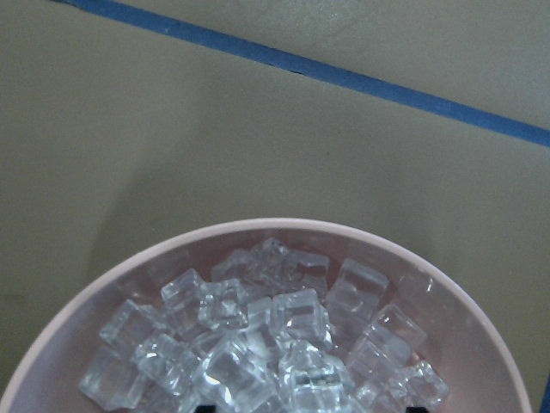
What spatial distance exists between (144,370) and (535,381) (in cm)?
24.2

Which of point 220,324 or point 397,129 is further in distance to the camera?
point 397,129

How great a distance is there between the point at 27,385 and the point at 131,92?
0.509 ft

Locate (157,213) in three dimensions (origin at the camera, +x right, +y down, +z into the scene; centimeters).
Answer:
(-6.9, 0.5, 23.1)

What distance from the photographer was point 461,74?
0.24 metres

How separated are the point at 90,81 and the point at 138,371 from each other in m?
0.16

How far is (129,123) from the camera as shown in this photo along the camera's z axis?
8.96 inches

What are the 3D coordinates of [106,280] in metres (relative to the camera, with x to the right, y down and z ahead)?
(-0.057, 0.025, 0.134)

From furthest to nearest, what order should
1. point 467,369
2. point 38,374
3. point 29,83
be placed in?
point 29,83 > point 467,369 > point 38,374

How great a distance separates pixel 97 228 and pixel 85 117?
0.06m

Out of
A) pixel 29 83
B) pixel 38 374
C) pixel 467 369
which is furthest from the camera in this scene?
pixel 29 83

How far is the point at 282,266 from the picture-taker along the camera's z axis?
0.619ft

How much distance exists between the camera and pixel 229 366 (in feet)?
0.58

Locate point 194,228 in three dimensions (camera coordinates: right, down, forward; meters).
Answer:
(-0.048, 0.014, 0.233)

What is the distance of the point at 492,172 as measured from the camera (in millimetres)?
245

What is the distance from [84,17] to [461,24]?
0.724ft

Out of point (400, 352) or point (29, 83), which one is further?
point (29, 83)

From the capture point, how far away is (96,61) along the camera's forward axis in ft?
0.74

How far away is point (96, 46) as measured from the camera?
0.736ft

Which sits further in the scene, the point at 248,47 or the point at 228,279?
the point at 248,47

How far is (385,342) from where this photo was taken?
18.9 cm

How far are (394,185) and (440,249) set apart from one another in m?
0.05

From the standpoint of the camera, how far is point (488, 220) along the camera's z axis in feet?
0.81
